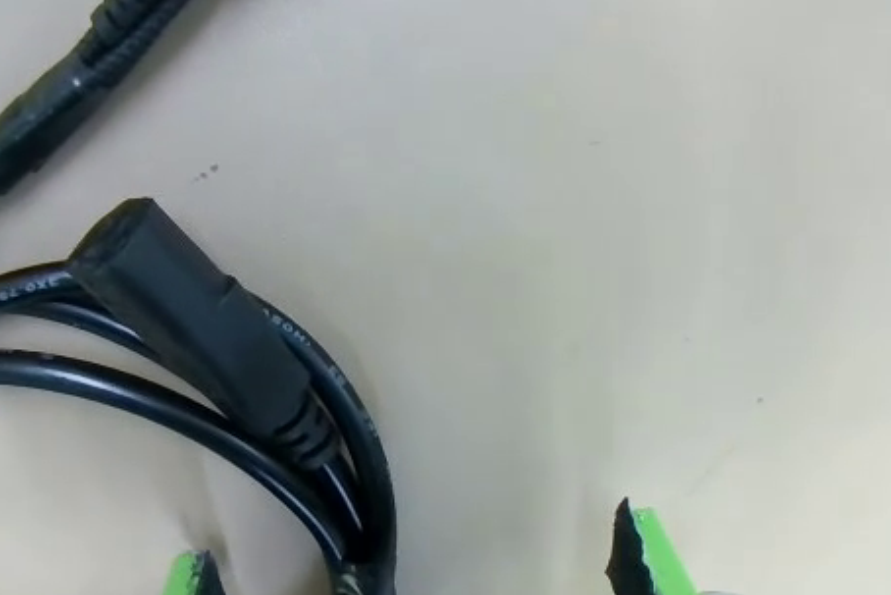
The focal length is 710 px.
how wide the chunky black plug at pixel (140, 264) is?
=> 17 mm
